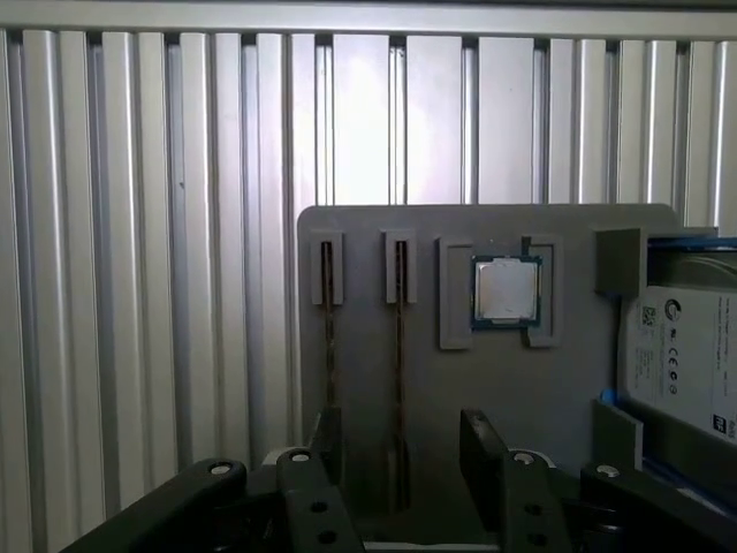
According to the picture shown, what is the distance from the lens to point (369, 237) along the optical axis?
0.237 meters

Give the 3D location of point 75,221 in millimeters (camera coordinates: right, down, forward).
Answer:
(-157, -32, 241)

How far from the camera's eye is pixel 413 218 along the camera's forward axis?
0.238 m

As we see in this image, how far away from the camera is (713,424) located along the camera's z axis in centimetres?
18.0

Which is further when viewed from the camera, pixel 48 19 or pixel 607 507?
pixel 48 19

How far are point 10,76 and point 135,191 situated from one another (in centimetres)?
8.8

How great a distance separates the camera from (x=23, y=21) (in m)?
0.235

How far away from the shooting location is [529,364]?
0.245 meters

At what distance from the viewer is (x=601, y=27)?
0.800ft

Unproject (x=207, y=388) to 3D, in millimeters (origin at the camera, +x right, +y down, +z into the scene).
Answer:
(-88, 59, 248)

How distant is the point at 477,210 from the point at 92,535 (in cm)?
20.9

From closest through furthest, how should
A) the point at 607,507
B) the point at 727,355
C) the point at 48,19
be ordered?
the point at 607,507 → the point at 727,355 → the point at 48,19

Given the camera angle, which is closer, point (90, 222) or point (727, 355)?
point (727, 355)

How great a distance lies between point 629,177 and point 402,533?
232 millimetres

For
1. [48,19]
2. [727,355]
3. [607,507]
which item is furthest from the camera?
[48,19]

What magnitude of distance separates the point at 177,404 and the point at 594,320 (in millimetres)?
232

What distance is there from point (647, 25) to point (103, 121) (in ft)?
0.981

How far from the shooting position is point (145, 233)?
0.243 m

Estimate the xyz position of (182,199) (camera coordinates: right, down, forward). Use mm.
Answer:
(-100, -44, 244)

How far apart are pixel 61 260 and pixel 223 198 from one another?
0.308ft

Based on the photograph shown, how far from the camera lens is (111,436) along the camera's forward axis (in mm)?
249

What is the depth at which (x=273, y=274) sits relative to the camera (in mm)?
246

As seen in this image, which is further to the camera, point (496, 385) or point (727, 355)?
point (496, 385)
